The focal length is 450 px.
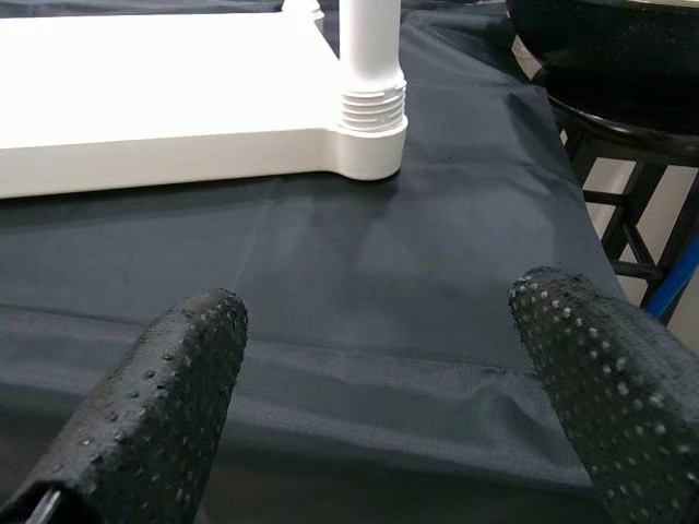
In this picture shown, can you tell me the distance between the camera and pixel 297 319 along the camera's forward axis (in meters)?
0.24

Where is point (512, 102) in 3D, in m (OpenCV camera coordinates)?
(0.160, -0.160, 0.442)

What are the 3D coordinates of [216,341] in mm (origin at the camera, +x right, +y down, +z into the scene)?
(-26, 15, 83)

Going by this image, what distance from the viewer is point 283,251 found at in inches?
10.68

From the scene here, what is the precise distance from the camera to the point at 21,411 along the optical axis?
211 mm

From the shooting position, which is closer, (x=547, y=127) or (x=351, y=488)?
(x=351, y=488)

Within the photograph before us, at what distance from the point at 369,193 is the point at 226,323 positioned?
0.24 m

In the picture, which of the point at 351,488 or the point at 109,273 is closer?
the point at 351,488

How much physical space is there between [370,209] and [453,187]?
6.9cm

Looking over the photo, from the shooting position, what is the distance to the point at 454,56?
538 millimetres

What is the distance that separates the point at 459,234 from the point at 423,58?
334 millimetres

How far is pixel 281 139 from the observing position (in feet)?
0.99

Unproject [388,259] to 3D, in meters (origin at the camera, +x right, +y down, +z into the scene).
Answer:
(0.021, -0.001, 0.268)

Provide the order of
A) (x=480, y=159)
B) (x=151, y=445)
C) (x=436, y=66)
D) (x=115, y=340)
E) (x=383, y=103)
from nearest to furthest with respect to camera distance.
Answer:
(x=151, y=445) < (x=115, y=340) < (x=383, y=103) < (x=480, y=159) < (x=436, y=66)

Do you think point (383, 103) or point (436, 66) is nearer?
point (383, 103)

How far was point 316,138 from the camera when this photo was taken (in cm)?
30.7

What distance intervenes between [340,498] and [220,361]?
15.1cm

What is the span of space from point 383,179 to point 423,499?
214 millimetres

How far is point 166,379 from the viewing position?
6.5cm

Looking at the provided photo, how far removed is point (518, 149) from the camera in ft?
1.23

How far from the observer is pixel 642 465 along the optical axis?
64 mm

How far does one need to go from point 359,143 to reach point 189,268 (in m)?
0.14

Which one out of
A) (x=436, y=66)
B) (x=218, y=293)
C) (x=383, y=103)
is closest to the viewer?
(x=218, y=293)
